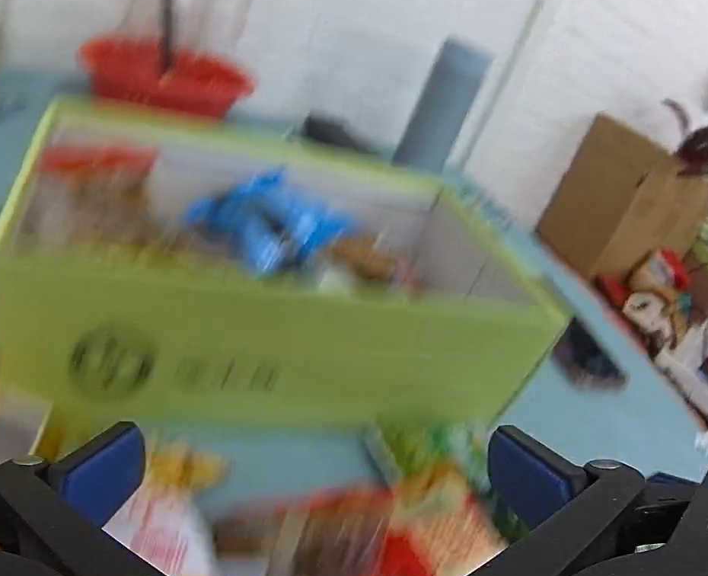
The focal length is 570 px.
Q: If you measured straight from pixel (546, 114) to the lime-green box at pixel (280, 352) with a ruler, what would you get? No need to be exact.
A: 764 mm
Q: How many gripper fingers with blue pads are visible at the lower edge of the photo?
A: There are two gripper fingers with blue pads visible.
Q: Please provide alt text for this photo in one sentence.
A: A blurry view from a gripper shows an open container of packaged items on a blue-green surface, with more packets in front of it.
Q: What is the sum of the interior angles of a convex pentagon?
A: The interior angles of a convex pentagon sum to 540 degrees.
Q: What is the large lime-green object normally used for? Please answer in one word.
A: Storage
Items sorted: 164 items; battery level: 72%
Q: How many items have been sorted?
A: 164 items
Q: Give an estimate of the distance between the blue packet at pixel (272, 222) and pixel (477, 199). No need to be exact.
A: 492 mm
